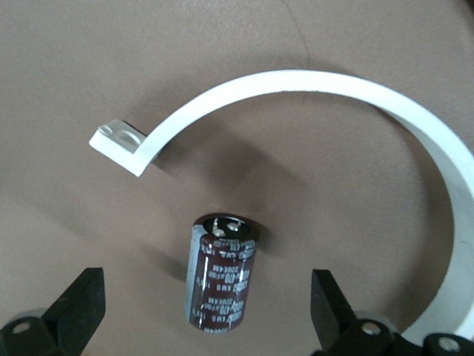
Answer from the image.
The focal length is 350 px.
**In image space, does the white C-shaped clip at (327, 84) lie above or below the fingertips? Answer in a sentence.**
In the image, the white C-shaped clip at (327, 84) is above the fingertips.

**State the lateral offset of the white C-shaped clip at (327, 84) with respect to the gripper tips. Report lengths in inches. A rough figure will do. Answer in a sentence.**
The side-to-side move that centers the gripper on the white C-shaped clip at (327, 84) is 2 in right.

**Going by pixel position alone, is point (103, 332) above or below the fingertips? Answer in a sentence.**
In the picture, point (103, 332) is below the fingertips.

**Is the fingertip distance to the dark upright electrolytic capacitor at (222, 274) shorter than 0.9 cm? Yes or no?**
No.

